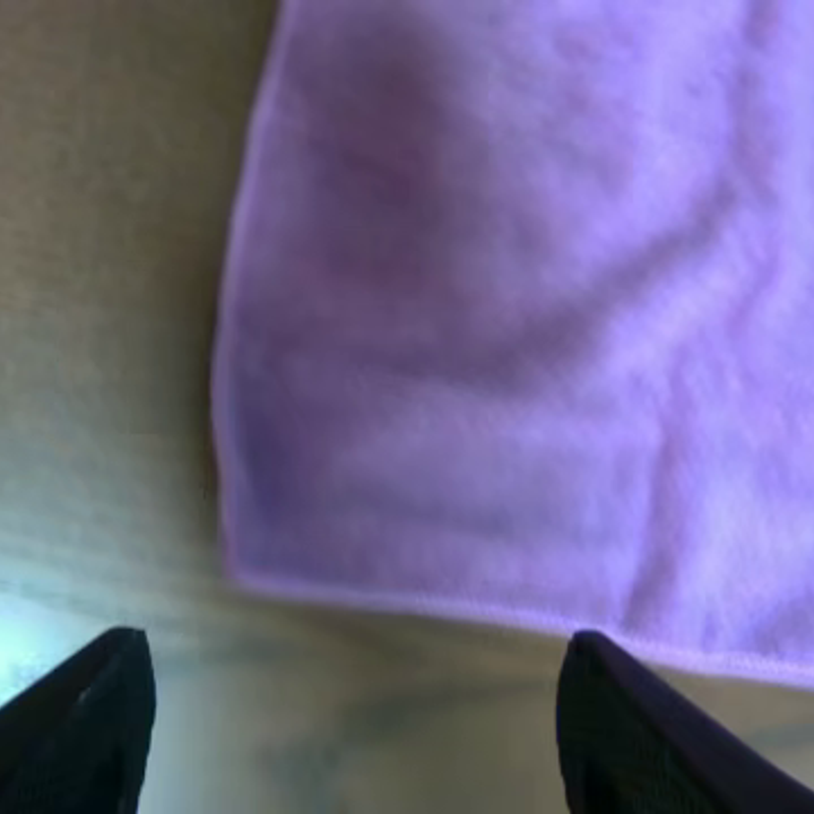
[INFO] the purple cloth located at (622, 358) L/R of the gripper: right
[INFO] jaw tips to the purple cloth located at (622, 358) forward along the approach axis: 14.5cm
